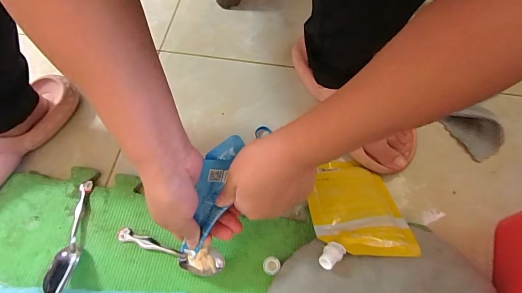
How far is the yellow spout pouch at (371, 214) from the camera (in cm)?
39.1
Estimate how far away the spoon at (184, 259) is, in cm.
38.5
